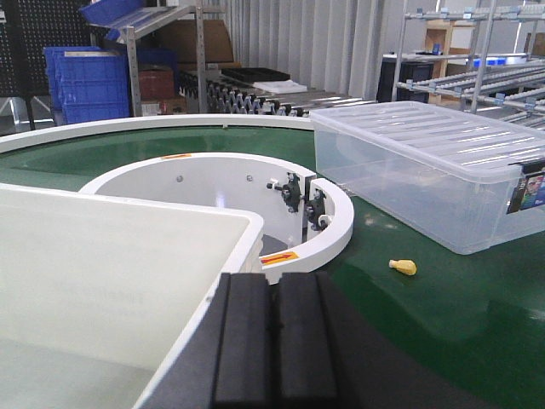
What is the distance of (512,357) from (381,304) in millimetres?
180

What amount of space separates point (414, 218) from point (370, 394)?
856 mm

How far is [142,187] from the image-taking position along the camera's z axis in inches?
44.78

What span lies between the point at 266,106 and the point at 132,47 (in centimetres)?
81.8

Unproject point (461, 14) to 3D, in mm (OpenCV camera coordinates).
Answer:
(962, -897, 2169)

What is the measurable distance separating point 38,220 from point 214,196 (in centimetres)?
77.7

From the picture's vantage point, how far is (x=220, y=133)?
5.352 feet

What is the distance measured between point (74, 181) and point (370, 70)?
205.9cm

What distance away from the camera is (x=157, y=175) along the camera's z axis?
117.2 centimetres

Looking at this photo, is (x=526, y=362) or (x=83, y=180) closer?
(x=526, y=362)

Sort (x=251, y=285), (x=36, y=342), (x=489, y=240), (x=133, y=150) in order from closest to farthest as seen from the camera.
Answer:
(x=251, y=285) < (x=36, y=342) < (x=489, y=240) < (x=133, y=150)

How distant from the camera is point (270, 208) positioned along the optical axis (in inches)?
47.56

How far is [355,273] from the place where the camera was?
730mm

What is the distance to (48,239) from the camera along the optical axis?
478 mm

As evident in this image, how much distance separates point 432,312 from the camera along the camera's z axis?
63.7 cm

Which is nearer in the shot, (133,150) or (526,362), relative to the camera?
(526,362)

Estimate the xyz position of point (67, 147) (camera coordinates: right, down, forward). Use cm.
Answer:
(-68.3, -14.4, 141.8)

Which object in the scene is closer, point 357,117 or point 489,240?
point 489,240

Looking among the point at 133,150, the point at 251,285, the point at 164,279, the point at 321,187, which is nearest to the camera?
the point at 251,285

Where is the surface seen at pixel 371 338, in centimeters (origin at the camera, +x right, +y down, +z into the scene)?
(2.1, 3.2, 9.1)

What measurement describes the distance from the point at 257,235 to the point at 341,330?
1.008ft

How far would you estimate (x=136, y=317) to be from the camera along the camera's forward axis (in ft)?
1.589

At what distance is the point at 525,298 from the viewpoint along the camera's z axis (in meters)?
0.669
